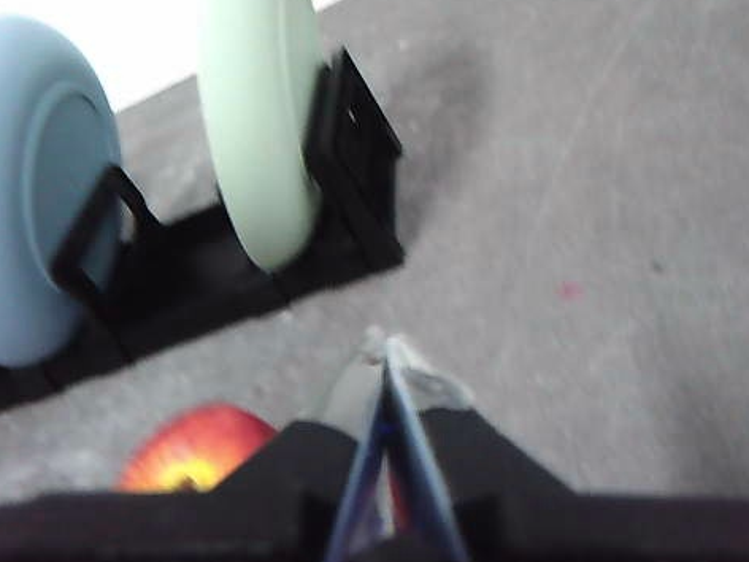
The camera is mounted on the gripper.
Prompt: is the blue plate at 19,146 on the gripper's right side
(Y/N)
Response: N

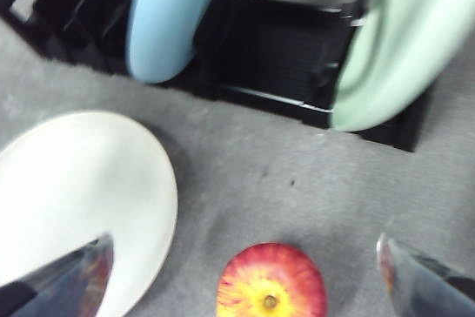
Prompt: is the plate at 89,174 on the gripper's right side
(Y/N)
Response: N

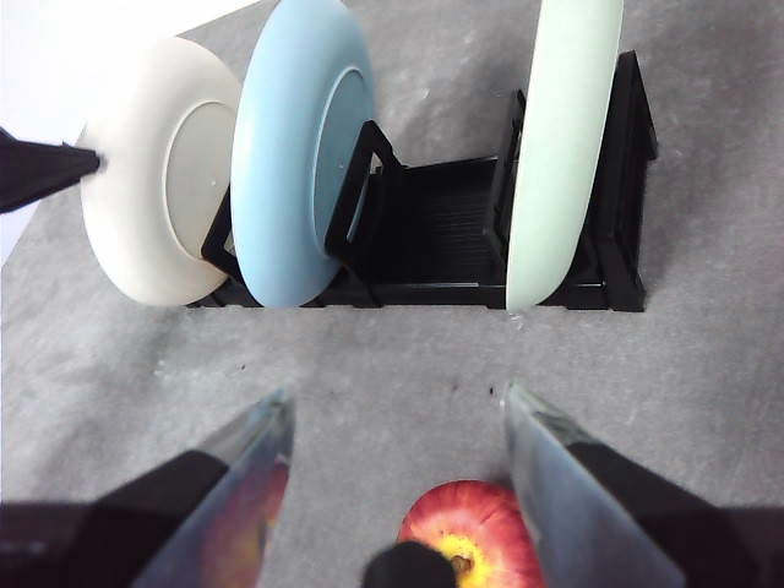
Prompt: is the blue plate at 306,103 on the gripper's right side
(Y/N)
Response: N

